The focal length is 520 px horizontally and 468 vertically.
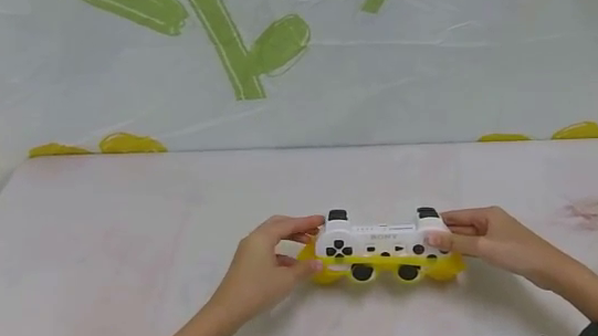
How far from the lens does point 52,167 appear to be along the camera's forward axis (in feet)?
2.521

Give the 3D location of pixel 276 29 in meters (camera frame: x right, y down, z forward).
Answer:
(-0.026, -0.171, 0.566)

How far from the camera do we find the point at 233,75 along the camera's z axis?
0.622m

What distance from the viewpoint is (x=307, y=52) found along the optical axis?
58.4cm

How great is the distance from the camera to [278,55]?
0.593 meters

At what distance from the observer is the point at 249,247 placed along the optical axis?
49.3cm

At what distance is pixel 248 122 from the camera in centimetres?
69.6

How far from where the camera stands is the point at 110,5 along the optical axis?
554 millimetres

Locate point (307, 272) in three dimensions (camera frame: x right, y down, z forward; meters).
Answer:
(0.009, 0.111, 0.531)

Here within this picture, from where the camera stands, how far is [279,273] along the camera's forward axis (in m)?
0.481

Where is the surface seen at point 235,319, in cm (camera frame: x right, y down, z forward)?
(-5.1, 13.1, 44.4)

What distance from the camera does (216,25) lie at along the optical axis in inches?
22.50
